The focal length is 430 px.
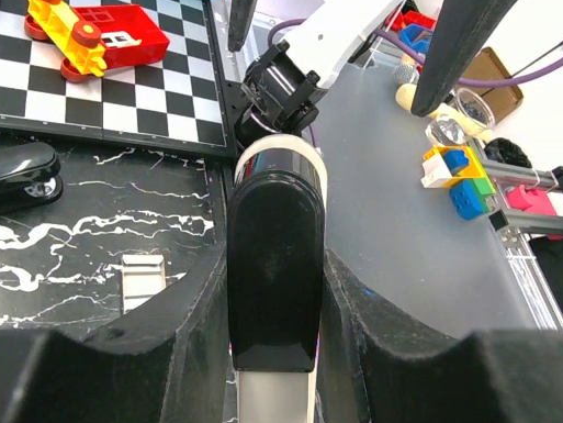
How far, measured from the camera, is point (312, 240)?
4.65 inches

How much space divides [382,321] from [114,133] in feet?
1.431

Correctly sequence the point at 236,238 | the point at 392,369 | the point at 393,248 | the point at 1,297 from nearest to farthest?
the point at 392,369 < the point at 236,238 < the point at 1,297 < the point at 393,248

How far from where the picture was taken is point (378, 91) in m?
0.786

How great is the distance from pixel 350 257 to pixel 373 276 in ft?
0.130

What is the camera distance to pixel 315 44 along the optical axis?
434mm

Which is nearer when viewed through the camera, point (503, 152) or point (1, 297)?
point (1, 297)

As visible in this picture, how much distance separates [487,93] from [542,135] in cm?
39.2

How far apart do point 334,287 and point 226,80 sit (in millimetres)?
531

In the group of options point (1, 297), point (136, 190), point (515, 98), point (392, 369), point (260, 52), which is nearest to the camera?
point (392, 369)

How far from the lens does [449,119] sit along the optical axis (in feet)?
2.558

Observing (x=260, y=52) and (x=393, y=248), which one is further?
(x=260, y=52)

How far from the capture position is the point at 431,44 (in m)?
0.154

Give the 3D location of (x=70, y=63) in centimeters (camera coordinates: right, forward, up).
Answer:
(-22.4, 45.0, 15.8)

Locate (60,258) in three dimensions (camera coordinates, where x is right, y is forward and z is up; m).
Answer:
(-0.201, 0.390, -0.043)

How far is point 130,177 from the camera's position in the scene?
463 mm

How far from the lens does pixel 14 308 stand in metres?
0.355

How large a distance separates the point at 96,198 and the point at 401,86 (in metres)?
0.577

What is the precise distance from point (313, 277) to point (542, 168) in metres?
2.463

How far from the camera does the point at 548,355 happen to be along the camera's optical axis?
3.3cm

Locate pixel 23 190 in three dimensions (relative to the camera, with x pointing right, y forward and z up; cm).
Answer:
(-23.8, 39.2, 1.9)

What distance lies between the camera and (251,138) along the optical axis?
52.4 centimetres

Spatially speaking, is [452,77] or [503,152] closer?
[452,77]
